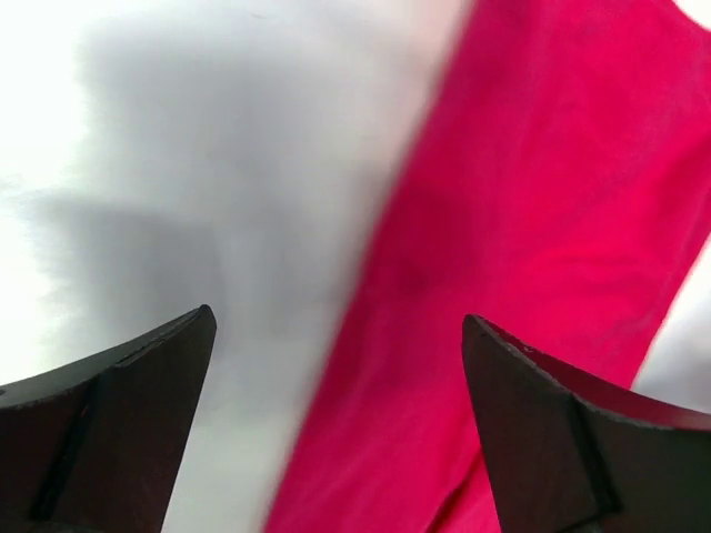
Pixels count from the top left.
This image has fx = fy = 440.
Question: From this vantage point, how far off is the surface at column 468, row 192? Roughly is fine. Reply in plain English.
Answer: Around 7 inches.

Question: From this vantage point, how far off is the surface at column 133, row 129? Roughly is fine. Reply in plain English.
Answer: Around 5 inches.

Question: From this vantage point, how far off is the surface at column 29, row 319? Roughly is fine. Reply in plain English.
Answer: Around 5 inches.

Question: From this vantage point, how far off is the surface at column 578, row 395? Roughly is fine. Reply in plain English.
Answer: Around 3 inches.

Question: From this vantage point, how far off is the surface at column 656, row 330? Roughly is fine. Reply in plain English.
Answer: Around 11 inches.

Question: From this vantage point, how far off is the surface at column 473, row 230? Roughly is fine. Reply in plain English.
Answer: Around 8 inches.

Question: depth from camera for the surface at column 141, row 100
Roughly is fine. Reply in plain English.
Answer: It's about 5 inches away.

Question: Estimate how far the surface at column 473, row 230 lies from the surface at column 656, row 330 in the physical scene. Roughly is fine. Reply in plain English.
Answer: The distance is about 7 inches.

